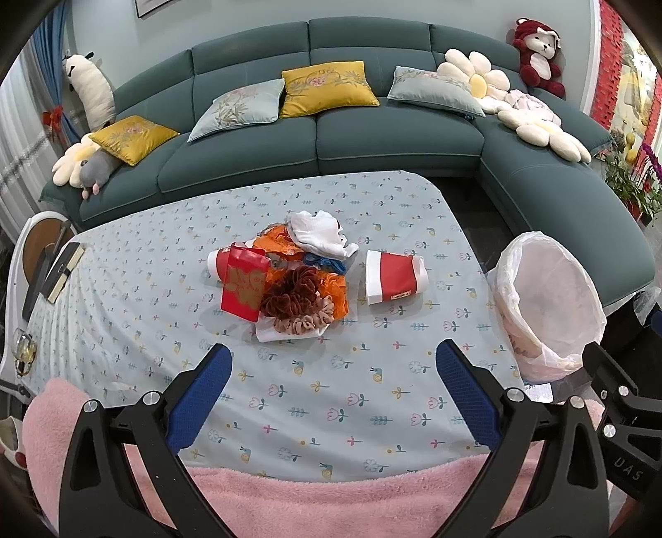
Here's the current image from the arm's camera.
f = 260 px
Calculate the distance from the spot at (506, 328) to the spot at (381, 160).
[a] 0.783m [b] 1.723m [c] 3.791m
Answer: [a]
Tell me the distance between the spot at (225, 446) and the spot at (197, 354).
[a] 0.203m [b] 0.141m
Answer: [b]
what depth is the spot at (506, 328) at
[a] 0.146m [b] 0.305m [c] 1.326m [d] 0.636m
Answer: [b]
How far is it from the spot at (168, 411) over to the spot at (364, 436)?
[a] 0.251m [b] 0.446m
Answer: [a]
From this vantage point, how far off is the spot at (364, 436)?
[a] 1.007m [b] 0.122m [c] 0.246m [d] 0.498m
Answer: [c]
